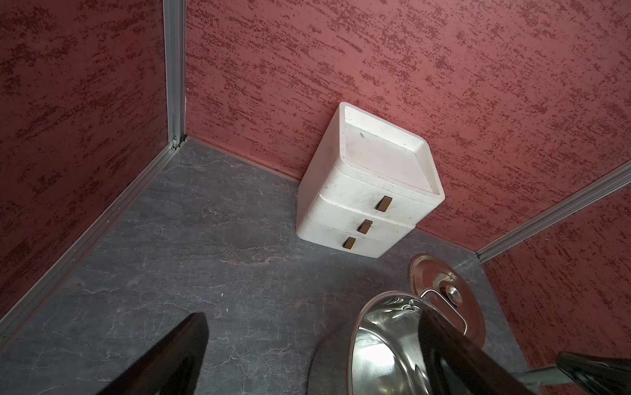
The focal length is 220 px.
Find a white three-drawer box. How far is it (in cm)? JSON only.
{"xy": [371, 188], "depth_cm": 45.9}
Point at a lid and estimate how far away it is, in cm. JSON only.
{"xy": [437, 283], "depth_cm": 67.3}
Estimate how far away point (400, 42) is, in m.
0.471
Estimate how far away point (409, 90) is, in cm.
53.1
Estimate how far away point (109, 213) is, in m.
0.473
